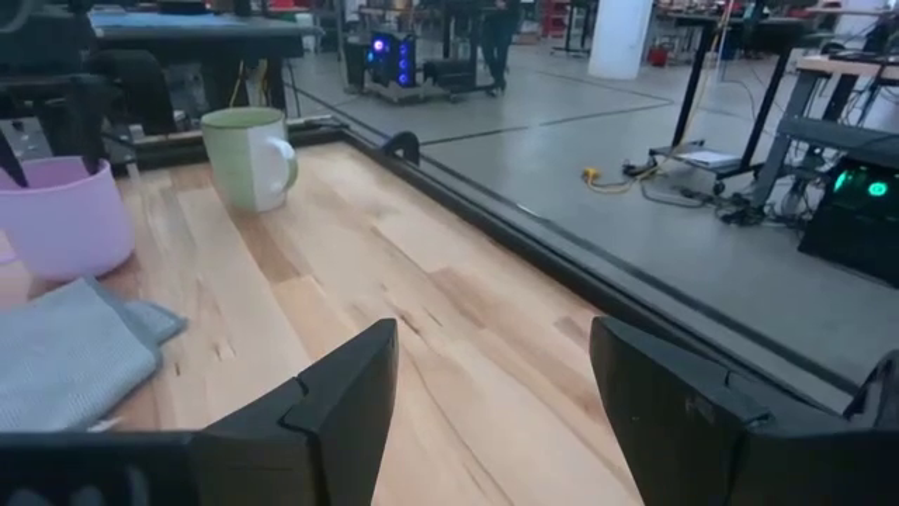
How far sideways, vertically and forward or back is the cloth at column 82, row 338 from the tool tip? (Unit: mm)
272 millimeters left, 112 millimeters down, 182 millimeters forward
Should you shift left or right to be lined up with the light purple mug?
left
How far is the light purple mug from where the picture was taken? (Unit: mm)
359 millimeters
